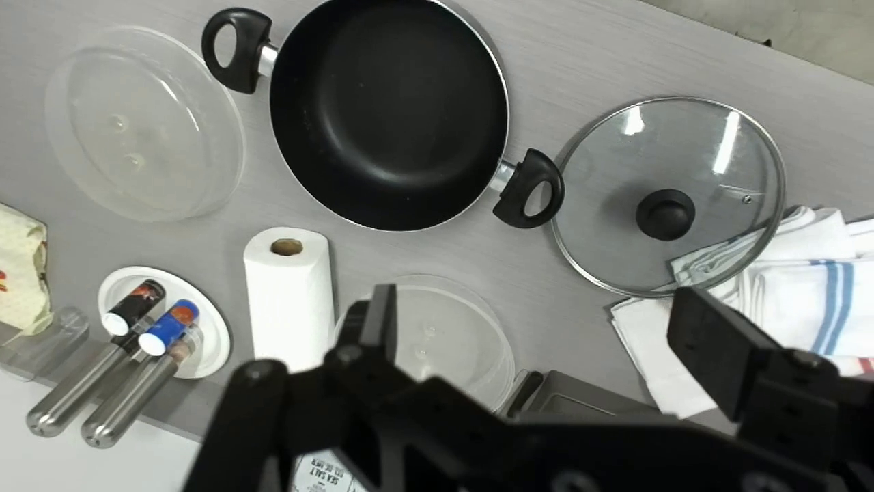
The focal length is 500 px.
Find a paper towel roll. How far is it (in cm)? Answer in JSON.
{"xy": [289, 307], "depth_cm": 67.1}
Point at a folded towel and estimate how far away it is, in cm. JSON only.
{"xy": [786, 307], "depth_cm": 59.0}
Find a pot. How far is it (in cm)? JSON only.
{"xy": [393, 117], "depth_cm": 59.2}
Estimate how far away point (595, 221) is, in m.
0.62
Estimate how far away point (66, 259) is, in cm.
83.3
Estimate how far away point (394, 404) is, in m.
0.09
